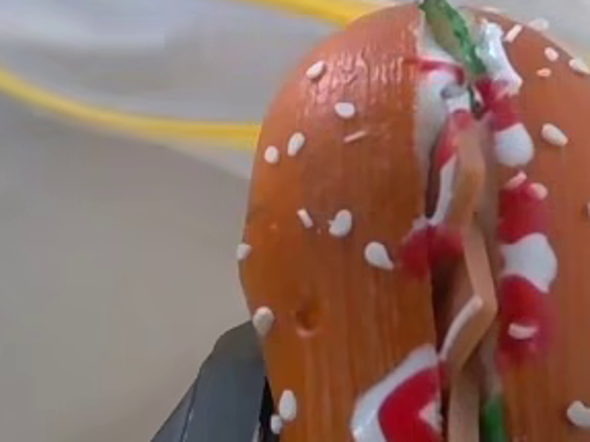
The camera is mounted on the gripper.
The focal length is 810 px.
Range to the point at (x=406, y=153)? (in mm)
67 mm
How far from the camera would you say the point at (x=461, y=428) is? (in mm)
60 mm
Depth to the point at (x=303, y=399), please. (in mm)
64 mm
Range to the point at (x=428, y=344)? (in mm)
61 mm
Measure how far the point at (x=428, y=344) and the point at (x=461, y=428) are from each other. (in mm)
7 mm
